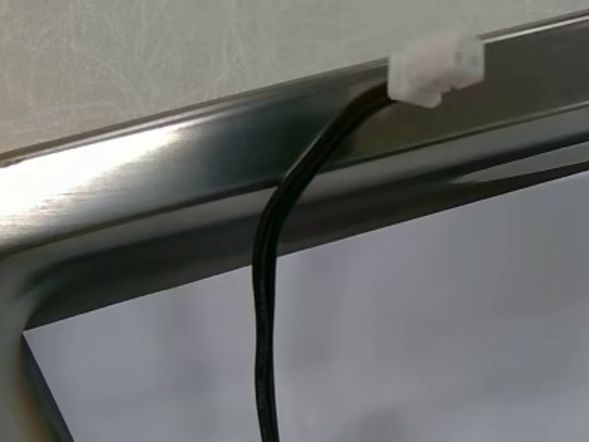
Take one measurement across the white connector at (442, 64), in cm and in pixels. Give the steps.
Actual size ~ 1.4 cm
Opposite edges: (387, 94), (483, 43)
Size in the image = sqrt((483 - 387)**2 + (94 - 43)**2) = 109 px
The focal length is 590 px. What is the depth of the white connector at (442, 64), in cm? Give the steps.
Depth = focal length * actual size / size in the image = 590 * 1.4 / 109 = 7.6 cm
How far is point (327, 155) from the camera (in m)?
0.076
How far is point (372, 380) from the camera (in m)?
0.111
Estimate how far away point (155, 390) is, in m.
0.107
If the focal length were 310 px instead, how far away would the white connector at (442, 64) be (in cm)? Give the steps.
Depth = focal length * actual size / size in the image = 310 * 1.4 / 109 = 4.0 cm
